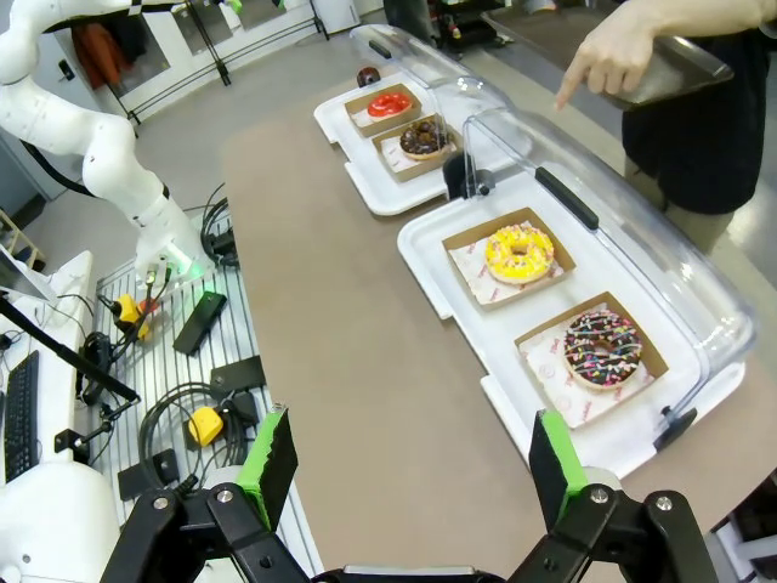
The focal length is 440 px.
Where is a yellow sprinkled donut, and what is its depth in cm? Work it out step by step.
Position in the image: (519, 252)
Endpoints: (486, 254), (553, 254)
Size in pixels = 553 - 486 = 67 px
Physical size ~ 9.1 cm
Distance from the camera = focal length * physical size / size in pixels = 440 * 9.1 / 67 = 59.8 cm
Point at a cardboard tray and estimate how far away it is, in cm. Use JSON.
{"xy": [522, 215], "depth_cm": 61.9}
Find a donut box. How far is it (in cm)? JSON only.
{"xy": [578, 403], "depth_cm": 46.3}
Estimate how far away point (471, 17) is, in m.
2.762
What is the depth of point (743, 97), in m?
0.446
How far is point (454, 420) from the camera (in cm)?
50.0
